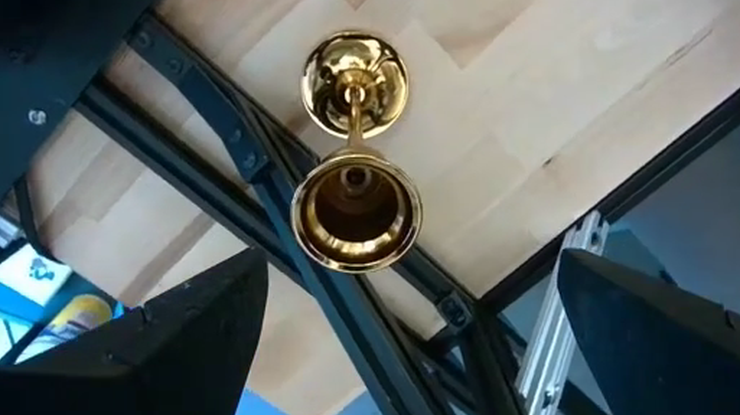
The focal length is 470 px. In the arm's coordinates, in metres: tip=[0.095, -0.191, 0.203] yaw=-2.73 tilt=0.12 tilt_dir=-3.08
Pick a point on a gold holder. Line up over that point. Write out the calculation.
Gold holder: at (355, 209)
Where the gripper would land: (402, 243)
Error right in the picture ≈ -0.012 m
Error up in the picture ≈ 0.007 m
Picture right, in the arm's axes = (cos(yaw), sin(yaw)) = (cos(-2.73), sin(-2.73)) = (-0.916, -0.400)
Picture up, in the arm's axes = (-sin(yaw), cos(yaw)) = (0.400, -0.916)
Move = error right * picture right + error up * picture up = -0.012 * (-0.916, -0.400) + 0.007 * (0.400, -0.916) = (0.014, -0.002) m
New position = tip + move = (0.095, -0.191) + (0.014, -0.002) = (0.109, -0.193) m
Distance to move = sqrt(0.014^2 + (-0.002)^2) = 0.014 m
Lined up before moving (within 0.02 m)? 0.014 < 0.02, so yes
